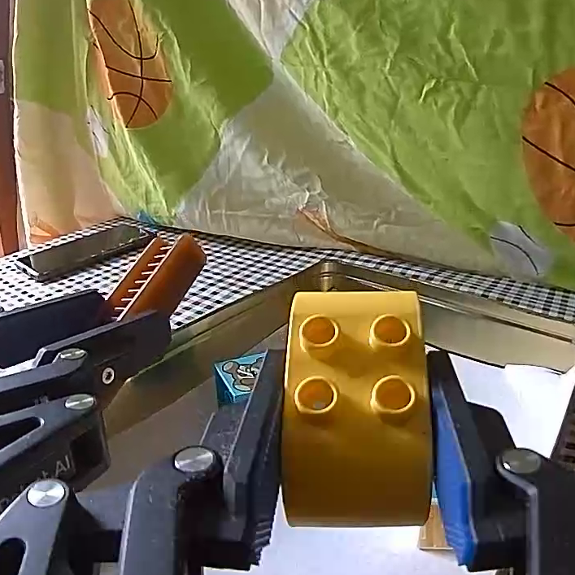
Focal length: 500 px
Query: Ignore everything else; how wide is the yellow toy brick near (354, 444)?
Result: roughly 3.0 centimeters
